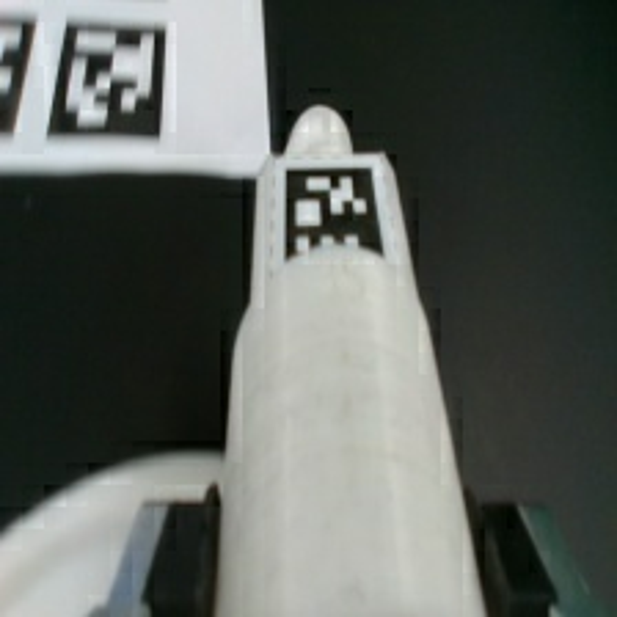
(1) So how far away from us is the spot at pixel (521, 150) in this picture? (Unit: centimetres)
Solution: Roughly 23.1 centimetres from the viewpoint.
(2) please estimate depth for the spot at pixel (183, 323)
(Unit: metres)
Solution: Approximately 0.168 metres.
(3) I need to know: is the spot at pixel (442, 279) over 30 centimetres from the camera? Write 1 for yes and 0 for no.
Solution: 0
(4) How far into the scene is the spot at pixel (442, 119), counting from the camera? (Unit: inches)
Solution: 9.0 inches or so.
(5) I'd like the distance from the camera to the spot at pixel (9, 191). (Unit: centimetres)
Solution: It's 17.5 centimetres away.
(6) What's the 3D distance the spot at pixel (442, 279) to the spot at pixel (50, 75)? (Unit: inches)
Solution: 7.2 inches or so.
